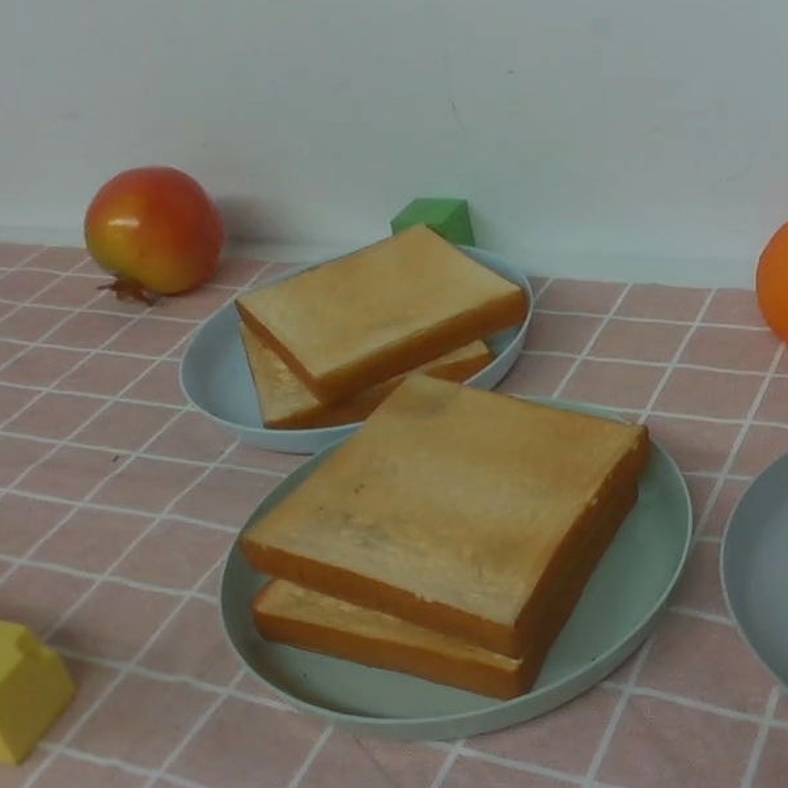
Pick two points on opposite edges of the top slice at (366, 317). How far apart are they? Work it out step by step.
Real span ≈ 11.5 cm
Endpoints: (276, 354), (487, 269)
Apparent span = √((487 - 276)² + (354 - 269)²) = 227 px
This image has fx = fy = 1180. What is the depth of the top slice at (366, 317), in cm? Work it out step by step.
Distance = focal length × real span / apparent span = 1180 × 11.5 / 227 = 59.8 cm
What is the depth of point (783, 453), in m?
0.471
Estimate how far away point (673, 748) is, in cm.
38.5
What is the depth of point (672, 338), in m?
0.598
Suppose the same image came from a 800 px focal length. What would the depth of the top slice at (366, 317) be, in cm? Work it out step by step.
Distance = focal length × real span / apparent span = 800 × 11.5 / 227 = 40.5 cm
